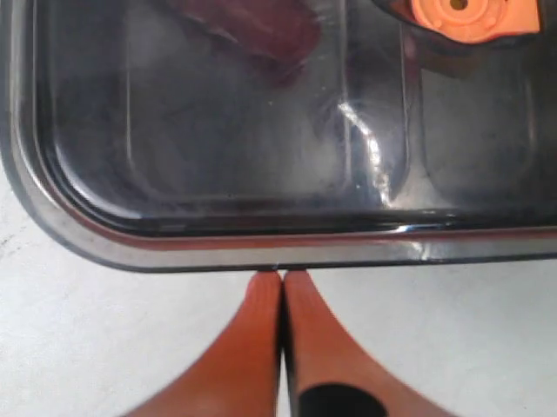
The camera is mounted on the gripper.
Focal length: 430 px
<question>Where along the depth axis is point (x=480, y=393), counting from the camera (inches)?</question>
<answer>7.8 in.</answer>
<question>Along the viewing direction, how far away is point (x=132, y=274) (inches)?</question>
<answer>7.6 in.</answer>
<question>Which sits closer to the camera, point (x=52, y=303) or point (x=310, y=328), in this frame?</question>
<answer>Point (x=310, y=328).</answer>
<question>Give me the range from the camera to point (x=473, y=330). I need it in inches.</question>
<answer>7.9 in.</answer>
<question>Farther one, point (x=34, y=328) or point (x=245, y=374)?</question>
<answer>Point (x=34, y=328).</answer>
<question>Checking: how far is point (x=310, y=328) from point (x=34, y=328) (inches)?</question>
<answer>6.2 in.</answer>
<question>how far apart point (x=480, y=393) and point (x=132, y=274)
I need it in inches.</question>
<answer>6.6 in.</answer>
